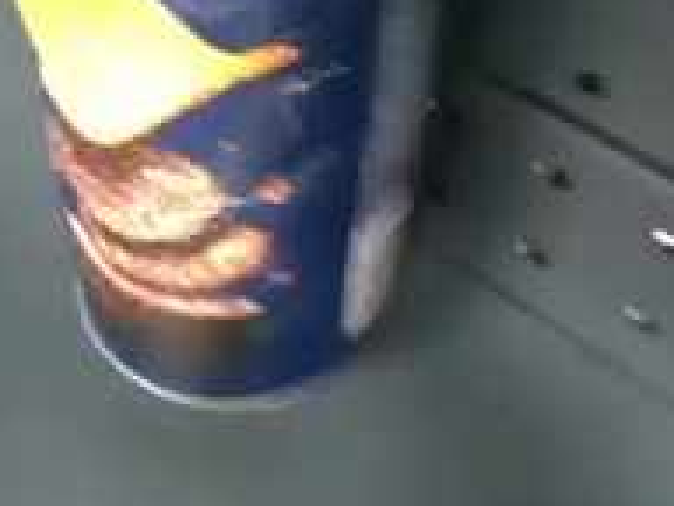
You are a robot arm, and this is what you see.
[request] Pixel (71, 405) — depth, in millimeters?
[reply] 242 millimeters.
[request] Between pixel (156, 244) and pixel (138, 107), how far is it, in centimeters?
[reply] 3.2 centimeters.
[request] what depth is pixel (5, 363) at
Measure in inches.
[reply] 9.8 inches.
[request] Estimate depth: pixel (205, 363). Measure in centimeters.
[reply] 22.5 centimeters.
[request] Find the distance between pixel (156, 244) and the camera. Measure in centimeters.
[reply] 19.9 centimeters.
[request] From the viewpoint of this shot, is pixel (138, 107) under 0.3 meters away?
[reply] Yep.
